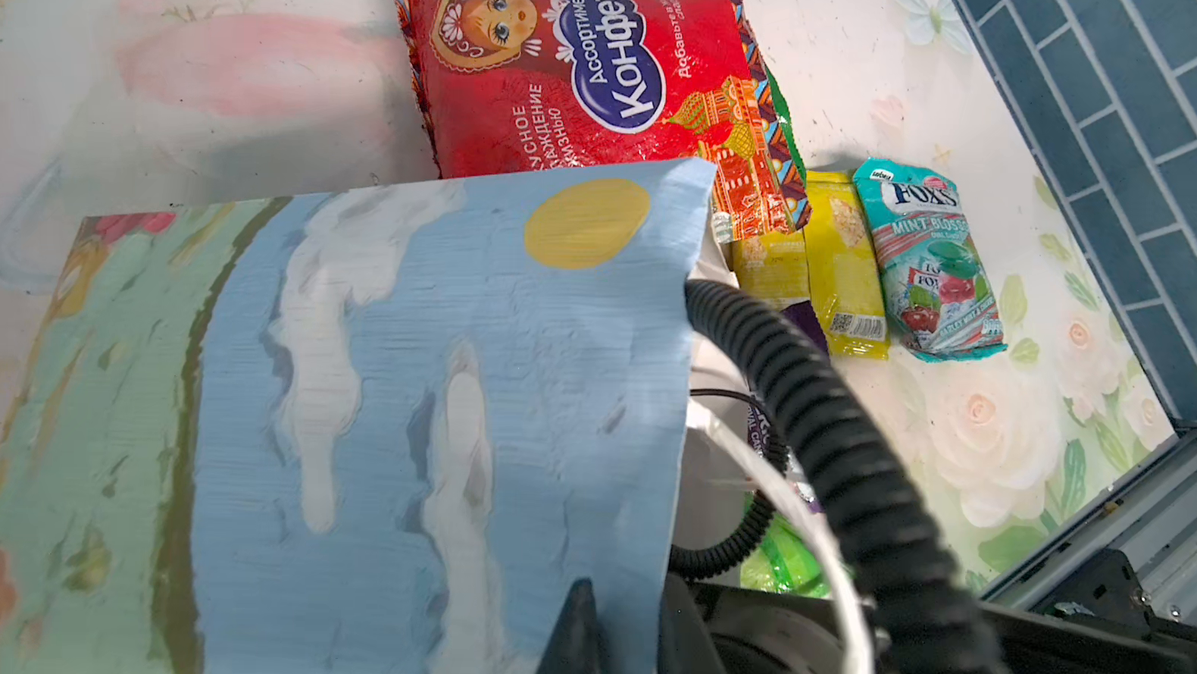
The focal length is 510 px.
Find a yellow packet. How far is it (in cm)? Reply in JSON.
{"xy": [848, 303], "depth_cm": 38.1}
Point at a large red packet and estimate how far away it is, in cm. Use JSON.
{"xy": [591, 72], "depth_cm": 30.7}
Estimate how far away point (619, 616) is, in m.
0.081
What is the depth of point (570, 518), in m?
0.091
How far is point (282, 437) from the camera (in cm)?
11.8
